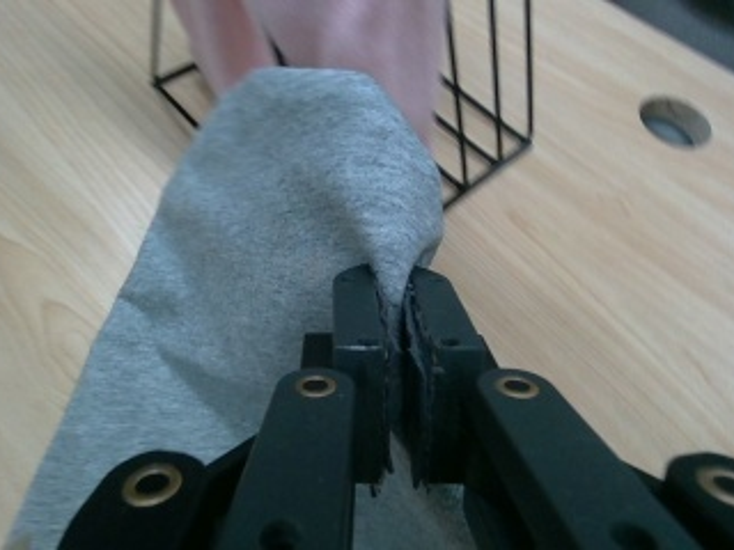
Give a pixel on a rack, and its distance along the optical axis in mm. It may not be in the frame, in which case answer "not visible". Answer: (478,108), 336 mm
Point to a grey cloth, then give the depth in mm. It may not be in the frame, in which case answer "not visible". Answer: (251,299), 167 mm
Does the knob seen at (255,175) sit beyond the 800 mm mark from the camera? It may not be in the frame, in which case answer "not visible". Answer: not visible
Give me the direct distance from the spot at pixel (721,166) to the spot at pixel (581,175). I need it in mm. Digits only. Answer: 100
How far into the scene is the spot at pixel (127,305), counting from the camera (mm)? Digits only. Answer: 223
